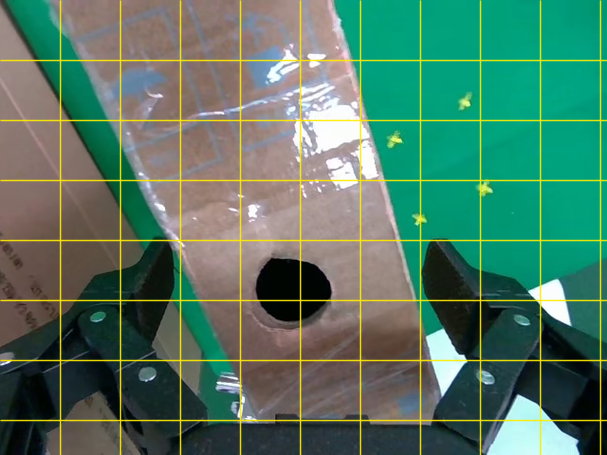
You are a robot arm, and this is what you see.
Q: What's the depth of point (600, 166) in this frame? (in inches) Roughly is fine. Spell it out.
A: fifteen inches
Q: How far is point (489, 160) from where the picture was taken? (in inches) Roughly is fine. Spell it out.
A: fourteen inches
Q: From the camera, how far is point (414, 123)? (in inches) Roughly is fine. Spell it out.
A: thirteen inches
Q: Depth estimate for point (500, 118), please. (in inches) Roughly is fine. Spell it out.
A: fourteen inches
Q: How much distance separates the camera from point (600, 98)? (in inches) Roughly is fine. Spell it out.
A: fourteen inches
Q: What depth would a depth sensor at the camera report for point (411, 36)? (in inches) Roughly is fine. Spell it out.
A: twelve inches
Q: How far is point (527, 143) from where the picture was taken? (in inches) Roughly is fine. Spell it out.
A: fourteen inches
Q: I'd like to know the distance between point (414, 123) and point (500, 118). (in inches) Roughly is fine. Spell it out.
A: three inches
